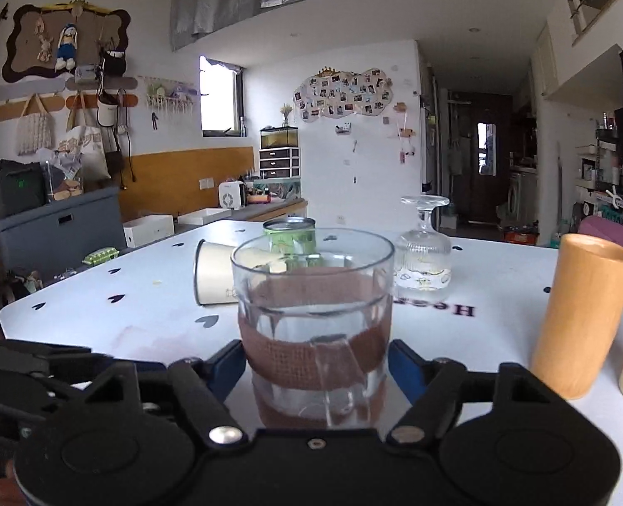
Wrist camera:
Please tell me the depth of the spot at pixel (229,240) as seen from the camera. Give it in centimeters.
68.0cm
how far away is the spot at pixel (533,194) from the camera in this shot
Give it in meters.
2.370m
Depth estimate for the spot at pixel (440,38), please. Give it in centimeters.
188.8cm
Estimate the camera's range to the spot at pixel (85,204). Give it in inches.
49.6in
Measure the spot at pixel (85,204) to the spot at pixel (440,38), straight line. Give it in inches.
105.8in
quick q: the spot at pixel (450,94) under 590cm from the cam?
yes
